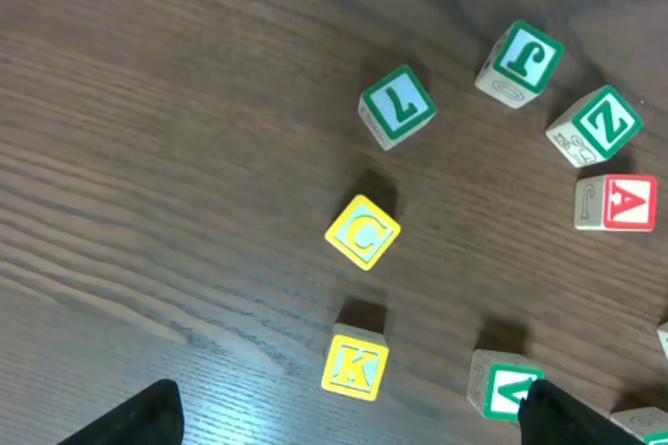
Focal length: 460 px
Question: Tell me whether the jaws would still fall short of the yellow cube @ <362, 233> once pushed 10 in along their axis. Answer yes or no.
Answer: no

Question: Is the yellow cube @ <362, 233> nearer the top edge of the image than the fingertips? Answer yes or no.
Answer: yes

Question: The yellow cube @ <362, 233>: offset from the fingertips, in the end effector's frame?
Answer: 0.3 in right, 1.1 in down, 5.8 in forward

